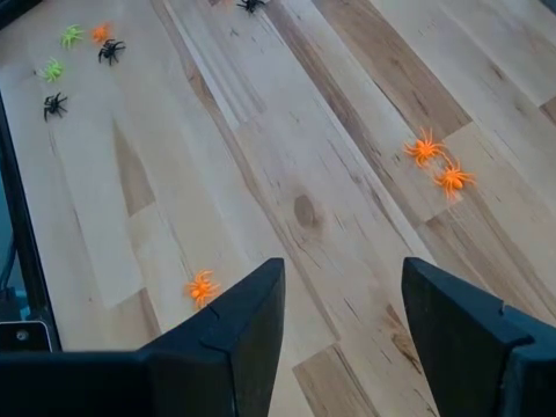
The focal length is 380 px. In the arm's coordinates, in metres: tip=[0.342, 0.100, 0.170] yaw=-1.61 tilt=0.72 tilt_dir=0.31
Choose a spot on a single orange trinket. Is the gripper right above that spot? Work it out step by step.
Single orange trinket: at (203, 287)
Going straight down, the gripper lands at: (399, 307)
Offset right in the image ~ -0.160 m
Offset up in the image ~ 0.018 m
Image right, in the arm's axes = (cos(yaw), sin(yaw)) = (cos(-1.61), sin(-1.61)) = (-0.039, -0.999)
Image up, in the arm's axes = (-sin(yaw), cos(yaw)) = (0.999, -0.039)
Move = offset right * image right + offset up * image up = -0.160 * (-0.039, -0.999) + 0.018 * (0.999, -0.039) = (0.024, 0.159) m
New position = tip + move = (0.342, 0.100) + (0.024, 0.159) = (0.366, 0.259) m
Distance to move = sqrt(0.024**2 + 0.159**2) = 0.161 m
Lined up (within 0.02 m)? 0.161 >= 0.02, so no
